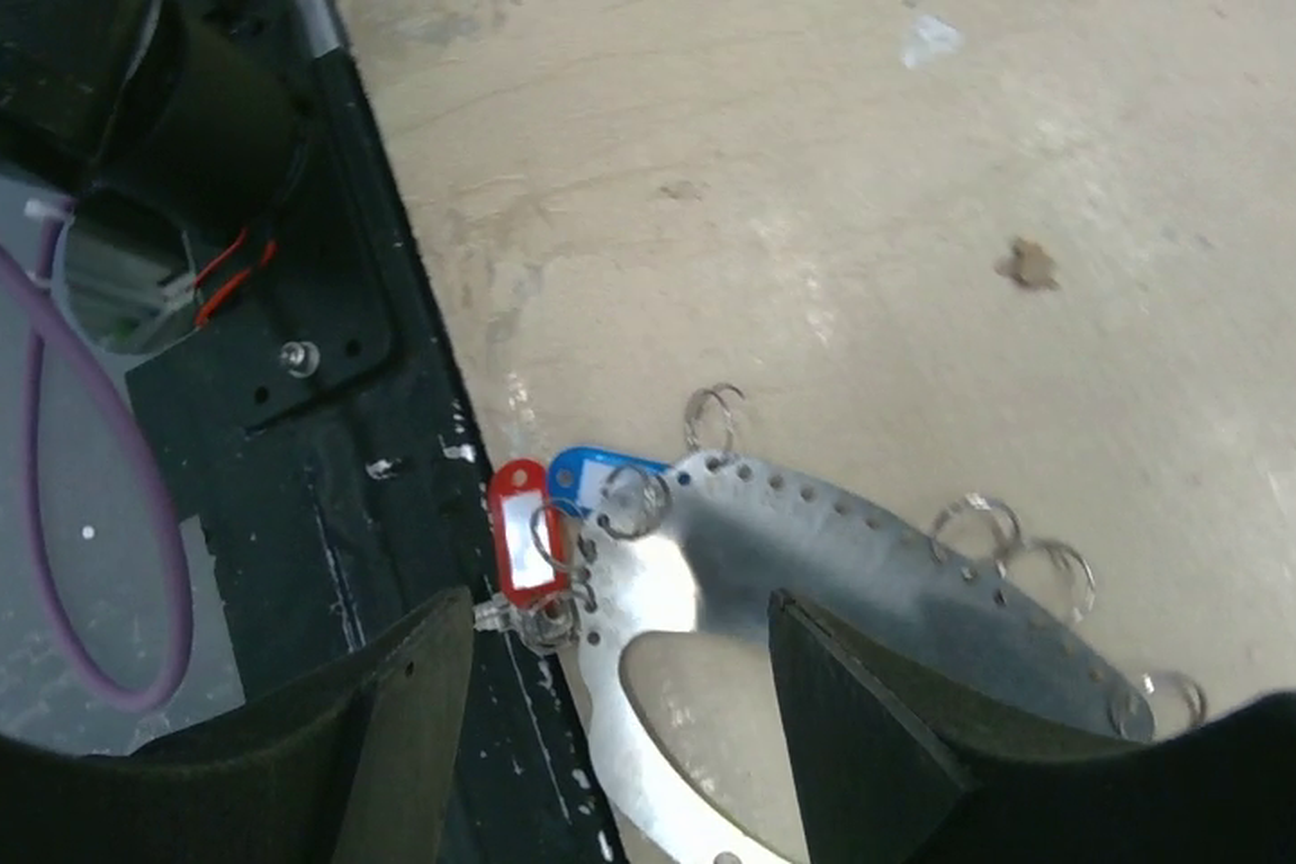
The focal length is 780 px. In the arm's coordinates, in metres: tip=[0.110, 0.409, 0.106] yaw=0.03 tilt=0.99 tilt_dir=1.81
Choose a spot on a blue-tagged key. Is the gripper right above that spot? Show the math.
Blue-tagged key: pixel (582, 467)
Going straight down, the gripper lands at: (713, 627)
Gap right in the image: about -0.039 m
Gap up in the image: about 0.050 m
Image right, in the arm's axes = (cos(yaw), sin(yaw)) = (cos(0.03), sin(0.03)) = (1.000, 0.030)
Image up, in the arm's axes = (-sin(yaw), cos(yaw)) = (-0.030, 1.000)
Move = gap right * image right + gap up * image up = -0.039 * (1.000, 0.030) + 0.050 * (-0.030, 1.000) = (-0.041, 0.049) m
Target = tip + move = (0.110, 0.409) + (-0.041, 0.049) = (0.069, 0.458) m
Length of the move = sqrt((-0.041)^2 + 0.049^2) = 0.064 m
Lined up (within 0.02 m)? 0.064 >= 0.02, so no
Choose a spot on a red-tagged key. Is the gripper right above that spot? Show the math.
Red-tagged key: pixel (519, 485)
Going straight down, the gripper lands at: (713, 627)
Gap right in the image: about -0.062 m
Gap up in the image: about 0.046 m
Image right, in the arm's axes = (cos(yaw), sin(yaw)) = (cos(0.03), sin(0.03)) = (1.000, 0.030)
Image up, in the arm's axes = (-sin(yaw), cos(yaw)) = (-0.030, 1.000)
Move = gap right * image right + gap up * image up = -0.062 * (1.000, 0.030) + 0.046 * (-0.030, 1.000) = (-0.063, 0.044) m
Target = tip + move = (0.110, 0.409) + (-0.063, 0.044) = (0.047, 0.453) m
Length of the move = sqrt((-0.063)^2 + 0.044^2) = 0.077 m
Lined up (within 0.02 m)? 0.077 >= 0.02, so no
